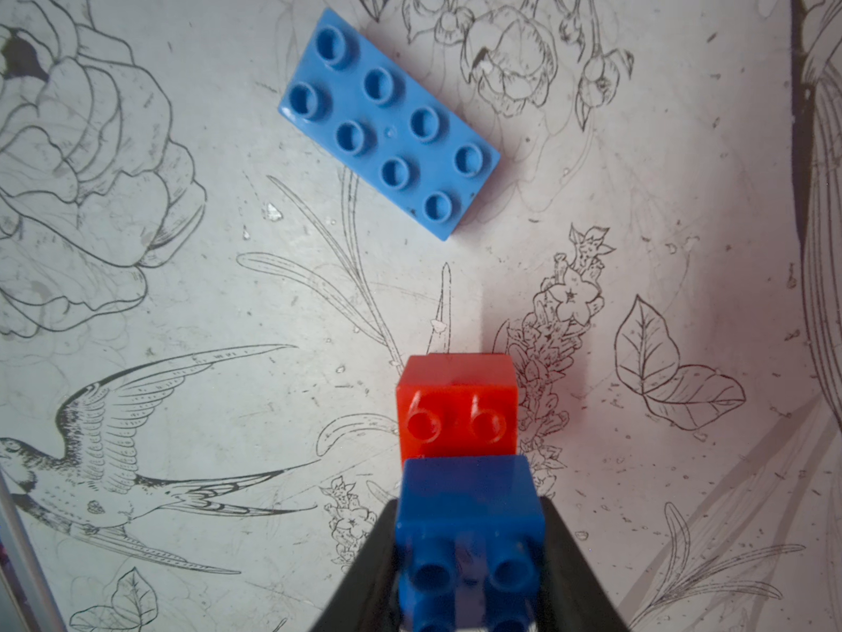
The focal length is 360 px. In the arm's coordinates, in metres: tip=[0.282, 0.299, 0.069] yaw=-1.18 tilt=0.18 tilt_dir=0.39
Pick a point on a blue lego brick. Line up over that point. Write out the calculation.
Blue lego brick: pixel (354, 101)
Going straight down, the gripper lands at: (470, 521)
Gap right in the image ~ -0.037 m
Gap up in the image ~ 0.103 m
Image right, in the arm's axes = (cos(yaw), sin(yaw)) = (cos(-1.18), sin(-1.18)) = (0.381, -0.925)
Image up, in the arm's axes = (-sin(yaw), cos(yaw)) = (0.925, 0.381)
Move = gap right * image right + gap up * image up = -0.037 * (0.381, -0.925) + 0.103 * (0.925, 0.381) = (0.081, 0.073) m
Target = tip + move = (0.282, 0.299) + (0.081, 0.073) = (0.363, 0.372) m
Distance to move = sqrt(0.081**2 + 0.073**2) = 0.109 m
Lined up already (within 0.02 m)? 0.109 >= 0.02, so no
